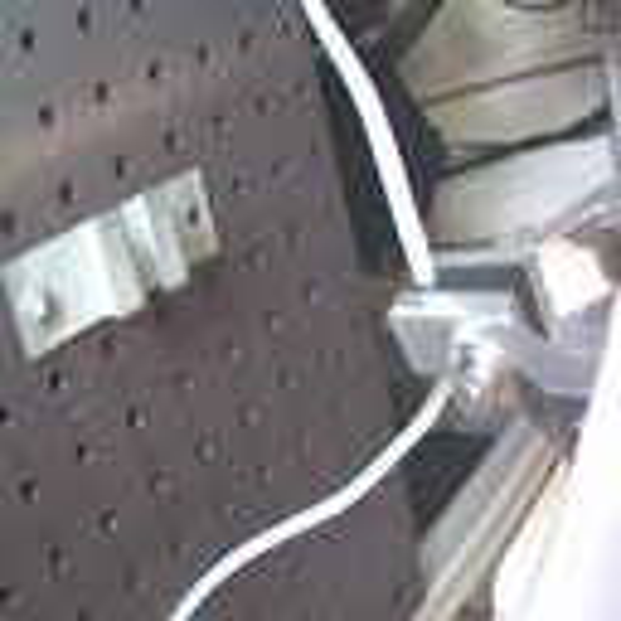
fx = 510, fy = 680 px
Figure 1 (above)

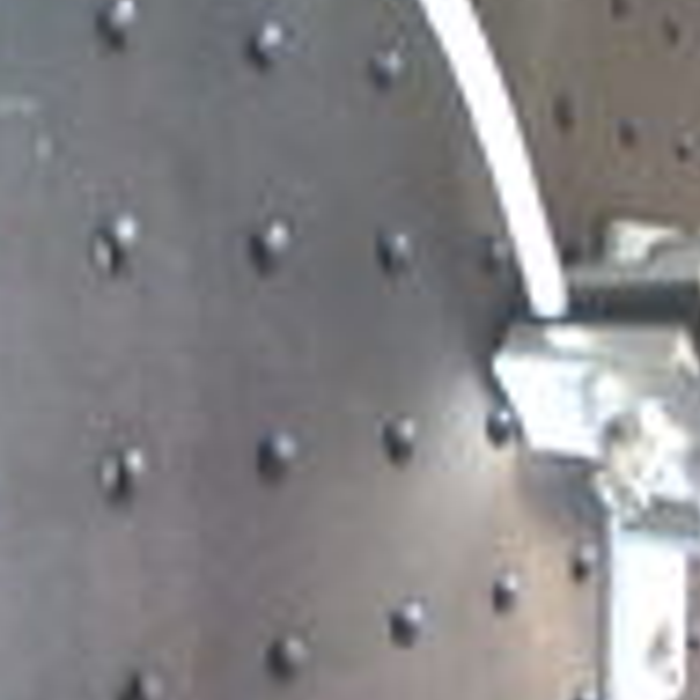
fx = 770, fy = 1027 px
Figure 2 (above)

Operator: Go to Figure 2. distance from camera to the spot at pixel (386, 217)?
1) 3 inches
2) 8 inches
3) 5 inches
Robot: 3)
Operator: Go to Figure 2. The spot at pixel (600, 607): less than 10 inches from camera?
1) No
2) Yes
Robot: 2)
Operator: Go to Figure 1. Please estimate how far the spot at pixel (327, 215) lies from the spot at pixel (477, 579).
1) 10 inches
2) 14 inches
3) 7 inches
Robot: 1)
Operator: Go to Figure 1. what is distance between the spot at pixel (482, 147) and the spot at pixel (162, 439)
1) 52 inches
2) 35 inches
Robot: 2)
